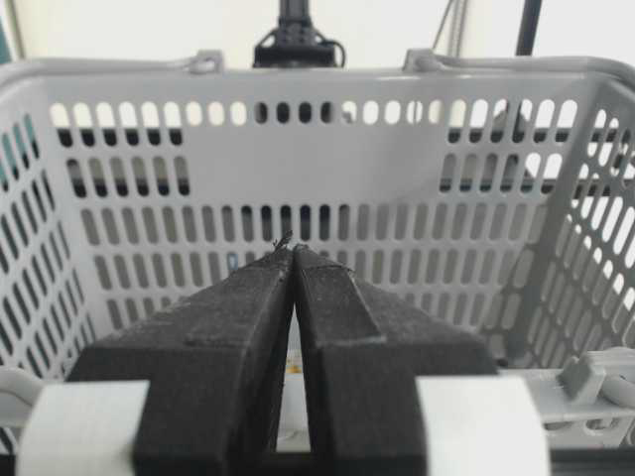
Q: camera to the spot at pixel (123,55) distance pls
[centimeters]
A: 124.9
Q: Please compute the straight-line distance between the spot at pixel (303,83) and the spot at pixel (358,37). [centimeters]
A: 85.2
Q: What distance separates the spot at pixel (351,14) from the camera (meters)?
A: 1.212
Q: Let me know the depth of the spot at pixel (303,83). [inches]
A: 17.2
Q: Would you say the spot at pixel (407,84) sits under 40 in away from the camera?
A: Yes.
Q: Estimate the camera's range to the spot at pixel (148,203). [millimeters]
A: 502
